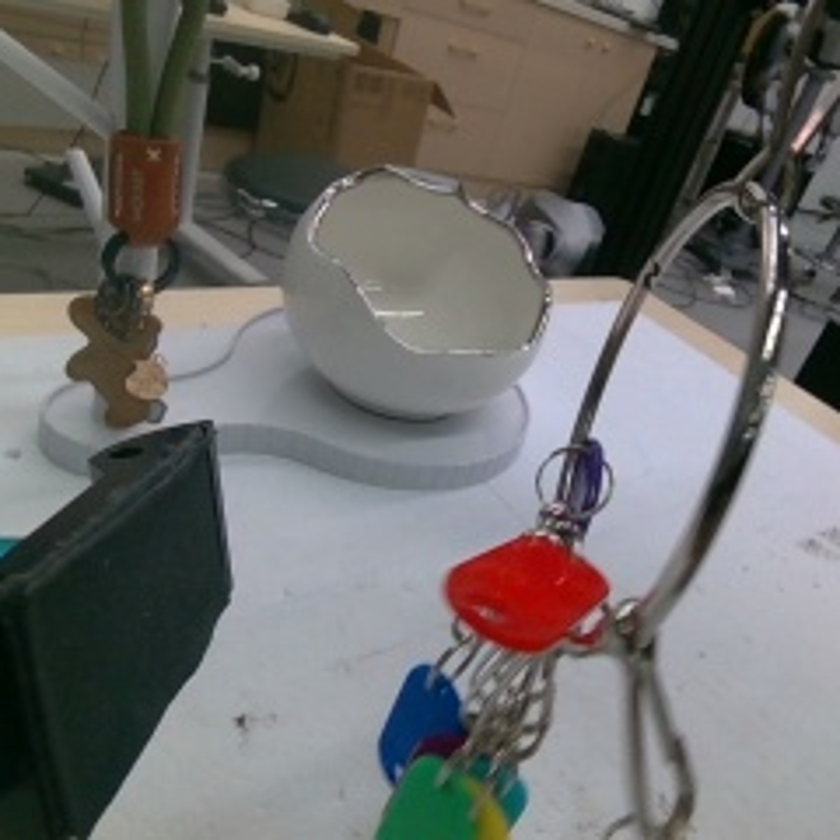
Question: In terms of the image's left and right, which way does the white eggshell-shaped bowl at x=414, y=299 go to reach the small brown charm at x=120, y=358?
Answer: left

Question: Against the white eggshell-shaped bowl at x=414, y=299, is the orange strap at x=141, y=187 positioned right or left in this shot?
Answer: left

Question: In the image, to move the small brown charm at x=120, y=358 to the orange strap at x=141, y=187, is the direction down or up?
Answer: up

